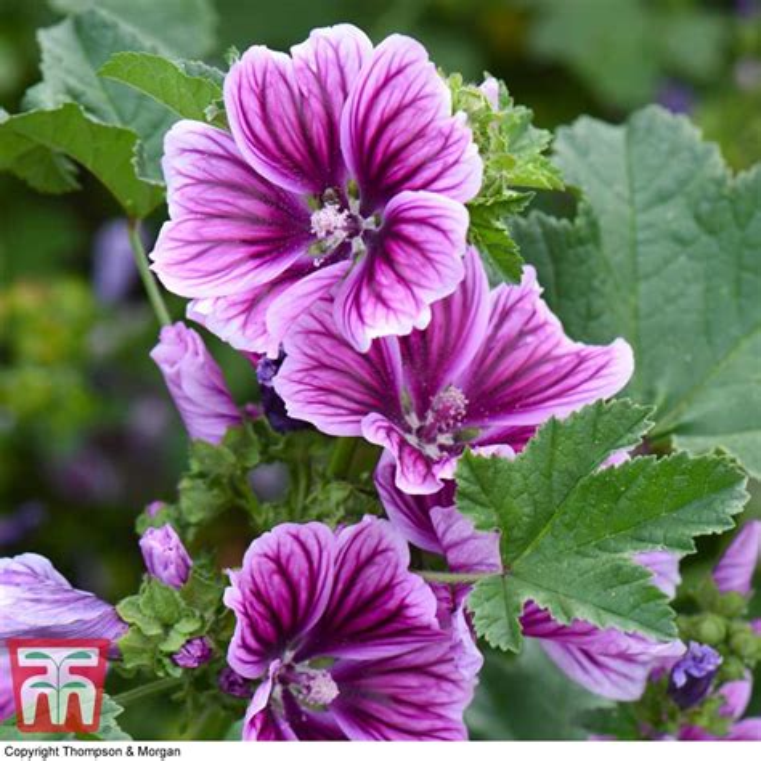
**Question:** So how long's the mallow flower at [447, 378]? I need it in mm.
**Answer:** 60 millimetres.

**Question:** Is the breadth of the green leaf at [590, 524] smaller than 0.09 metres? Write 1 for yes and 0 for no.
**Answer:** 1

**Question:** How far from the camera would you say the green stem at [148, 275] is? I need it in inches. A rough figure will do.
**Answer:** 18 inches.

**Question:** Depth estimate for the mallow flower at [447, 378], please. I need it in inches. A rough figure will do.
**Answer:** 17 inches.

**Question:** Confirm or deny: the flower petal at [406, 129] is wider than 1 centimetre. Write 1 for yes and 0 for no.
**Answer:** 1

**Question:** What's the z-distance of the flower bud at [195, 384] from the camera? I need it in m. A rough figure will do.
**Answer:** 0.42 metres.

